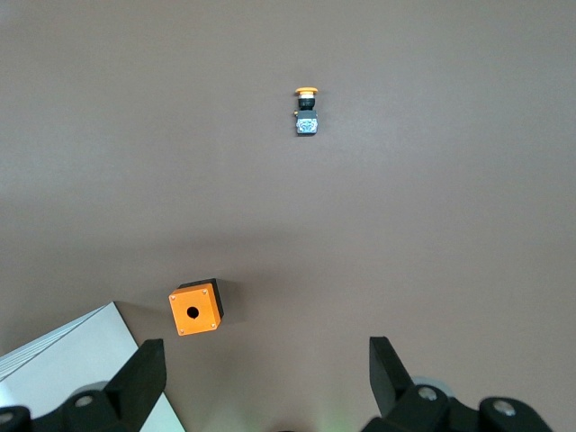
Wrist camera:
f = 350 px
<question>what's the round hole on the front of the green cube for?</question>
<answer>the cube is orange, not green, and i can't tell what the hole is for</answer>
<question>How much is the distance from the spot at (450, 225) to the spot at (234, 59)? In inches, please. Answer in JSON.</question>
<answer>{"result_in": 19.4}</answer>
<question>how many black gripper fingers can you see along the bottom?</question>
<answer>two</answer>
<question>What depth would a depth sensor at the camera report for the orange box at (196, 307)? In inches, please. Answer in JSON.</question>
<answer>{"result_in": 24.0}</answer>
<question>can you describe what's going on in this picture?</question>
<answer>a plain grey-brown surface fills most of the view, with a small boxy object and a little dark piece with a yellowish top on it. black gripper parts poke in along the bottom edge, and a white flat-sided thing sits in the lower left corner.</answer>
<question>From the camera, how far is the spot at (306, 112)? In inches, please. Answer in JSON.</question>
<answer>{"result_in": 23.7}</answer>
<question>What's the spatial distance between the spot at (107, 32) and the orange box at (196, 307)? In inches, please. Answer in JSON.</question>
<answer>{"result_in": 20.2}</answer>
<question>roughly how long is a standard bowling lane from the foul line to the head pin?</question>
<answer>it's about 60 feet, or a bit over 18 metres.</answer>
